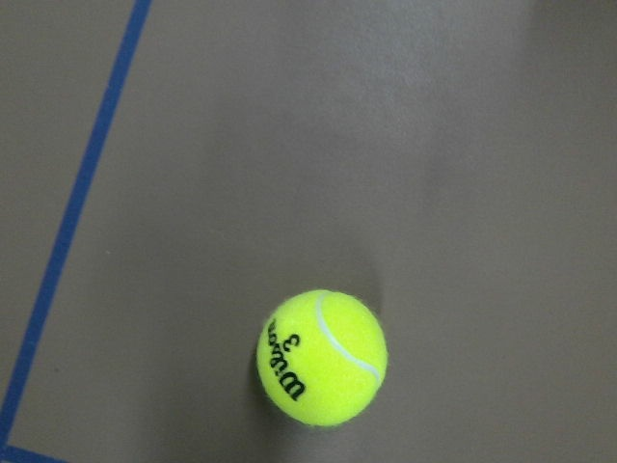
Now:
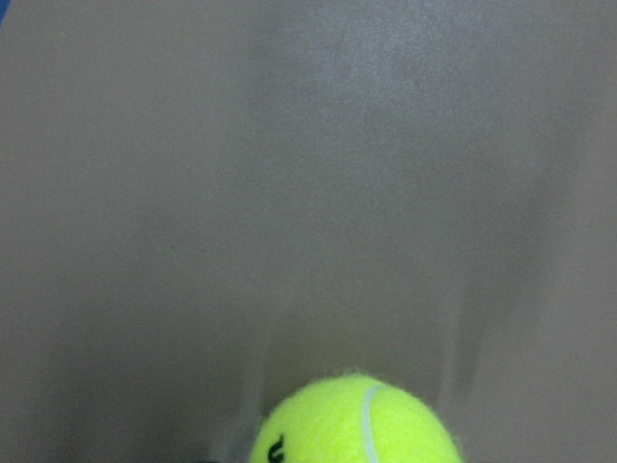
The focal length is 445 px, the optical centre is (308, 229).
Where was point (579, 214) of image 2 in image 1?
[457, 161]
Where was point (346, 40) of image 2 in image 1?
[281, 59]
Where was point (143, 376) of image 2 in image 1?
[164, 295]
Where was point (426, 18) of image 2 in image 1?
[334, 39]
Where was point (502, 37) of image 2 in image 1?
[388, 45]
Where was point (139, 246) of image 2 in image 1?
[156, 208]
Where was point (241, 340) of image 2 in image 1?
[228, 266]
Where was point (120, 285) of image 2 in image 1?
[145, 235]
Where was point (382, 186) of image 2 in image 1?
[314, 154]
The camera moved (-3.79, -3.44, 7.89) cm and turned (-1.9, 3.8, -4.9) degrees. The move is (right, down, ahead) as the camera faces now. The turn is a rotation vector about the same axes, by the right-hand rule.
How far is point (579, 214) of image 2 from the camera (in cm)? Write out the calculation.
Match in image 1: (457, 161)
Lens distortion: small
Without the rotation = (457, 161) rotated by (1.9, -3.8, 4.9) degrees = (431, 159)
Shift in x = 431 - 579 = -148 px
Pixels from centre = 431 - 308 = 123 px
Depth = (focal length * move right - pixels from centre * move ahead) / shift = (445 * (-3.79) - 123 * 7.89) / (-148) = (-1686.55 - 970.47) / (-148) = -2657.02 / (-148) = 18.0 cm
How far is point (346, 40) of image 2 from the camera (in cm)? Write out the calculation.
Match in image 1: (281, 59)
Lens distortion: small
Without the rotation = (281, 59) rotated by (1.9, -3.8, 4.9) degrees = (266, 38)
Shift in x = 266 - 346 = -80 px
Pixels from centre = 266 - 308 = -42 px
Depth = (focal length * move right - pixels from centre * move ahead) / shift = (445 * (-3.79) - (-42) * 7.89) / (-80) = (-1686.55 - (-331.38)) / (-80) = -1355.17 / (-80) = 16.9 cm
